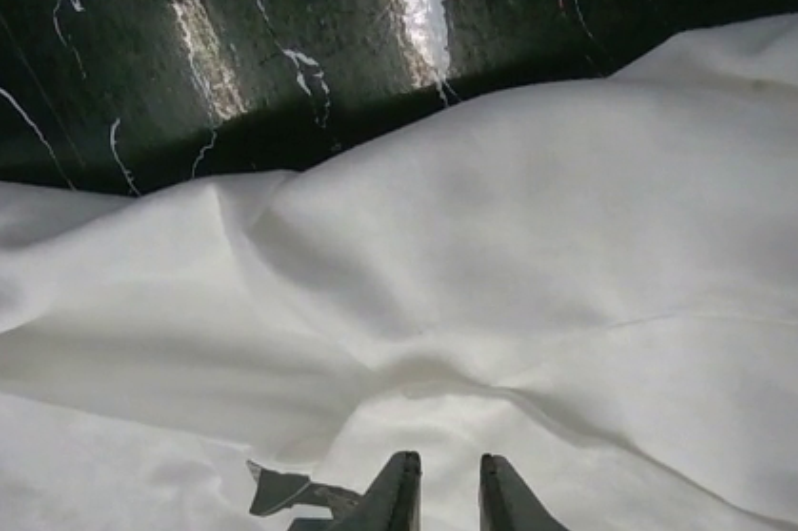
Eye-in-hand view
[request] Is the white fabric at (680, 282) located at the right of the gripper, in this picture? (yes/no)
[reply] Yes
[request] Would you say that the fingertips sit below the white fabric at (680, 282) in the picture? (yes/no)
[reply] Yes
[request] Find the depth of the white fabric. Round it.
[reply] 0.19 metres
